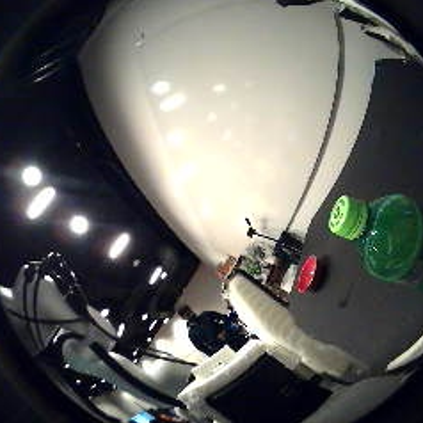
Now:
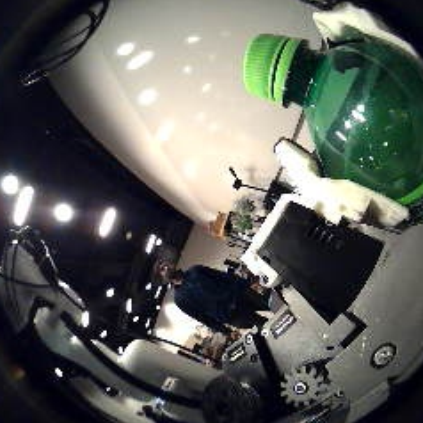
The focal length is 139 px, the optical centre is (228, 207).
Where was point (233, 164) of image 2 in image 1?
[249, 212]
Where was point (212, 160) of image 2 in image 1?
[227, 204]
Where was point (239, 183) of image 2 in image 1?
[252, 232]
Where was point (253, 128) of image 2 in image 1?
[269, 186]
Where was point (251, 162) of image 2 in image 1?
[265, 212]
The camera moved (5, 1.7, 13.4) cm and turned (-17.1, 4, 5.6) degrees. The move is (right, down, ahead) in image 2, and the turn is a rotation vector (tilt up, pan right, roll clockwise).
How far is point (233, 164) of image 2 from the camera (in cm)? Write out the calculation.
In image 1: (249, 212)
Lens distortion: small
With the camera's turn undone = (249, 212) rotated by (17.1, -4, -5.6) degrees = (238, 168)
Disparity in x = 238 - 233 = 5 px, too small to triangulate
Depth: about 123.1 cm
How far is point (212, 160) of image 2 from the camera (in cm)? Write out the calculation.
In image 1: (227, 204)
Lens distortion: small
With the camera's turn undone = (227, 204) rotated by (17.1, -4, -5.6) degrees = (214, 162)
Disparity in x = 214 - 212 = 2 px, too small to triangulate
Depth: about 130.0 cm
